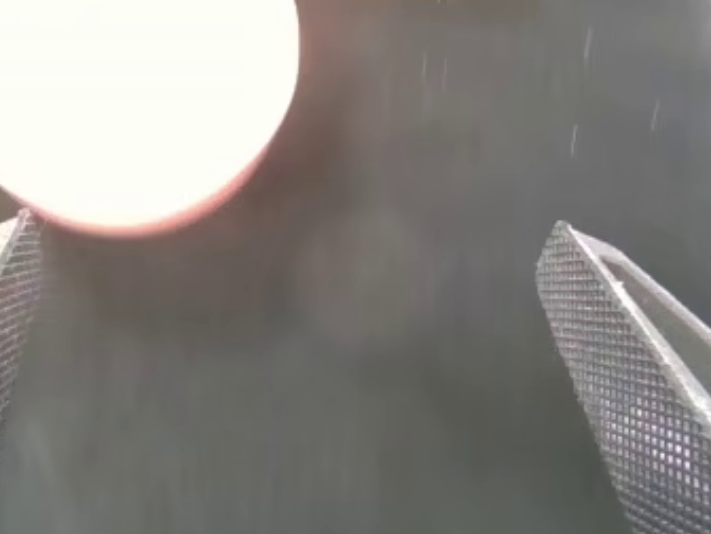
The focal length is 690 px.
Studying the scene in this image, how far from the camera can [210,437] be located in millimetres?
278

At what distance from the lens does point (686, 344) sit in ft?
0.347

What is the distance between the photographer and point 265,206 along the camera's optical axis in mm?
329

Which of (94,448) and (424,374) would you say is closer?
(94,448)

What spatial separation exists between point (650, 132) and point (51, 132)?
29.5 cm

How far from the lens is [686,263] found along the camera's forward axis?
349 mm

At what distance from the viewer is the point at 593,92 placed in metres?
0.389

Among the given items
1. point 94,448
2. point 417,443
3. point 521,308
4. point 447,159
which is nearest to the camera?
point 94,448

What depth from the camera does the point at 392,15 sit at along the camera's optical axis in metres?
0.393

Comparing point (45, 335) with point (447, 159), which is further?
point (447, 159)

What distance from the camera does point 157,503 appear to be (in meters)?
0.264

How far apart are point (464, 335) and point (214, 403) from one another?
0.373 ft

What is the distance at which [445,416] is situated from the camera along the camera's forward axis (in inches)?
11.76

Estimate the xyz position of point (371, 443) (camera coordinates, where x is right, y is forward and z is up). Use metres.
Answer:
(0.005, 0.288, -0.073)

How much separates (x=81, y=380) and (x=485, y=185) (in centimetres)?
21.2

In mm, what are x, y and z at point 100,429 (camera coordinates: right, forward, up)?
(-106, 272, -68)

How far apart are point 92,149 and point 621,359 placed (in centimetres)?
22.2

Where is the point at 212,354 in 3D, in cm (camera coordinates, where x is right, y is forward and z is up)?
(-6.3, 29.4, -3.8)

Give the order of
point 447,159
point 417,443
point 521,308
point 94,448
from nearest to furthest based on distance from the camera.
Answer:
point 94,448 < point 417,443 < point 521,308 < point 447,159

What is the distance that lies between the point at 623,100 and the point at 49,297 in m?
0.308

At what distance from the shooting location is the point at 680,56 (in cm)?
40.8

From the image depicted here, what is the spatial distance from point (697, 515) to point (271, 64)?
23.2 cm

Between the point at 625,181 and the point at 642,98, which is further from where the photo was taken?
the point at 642,98
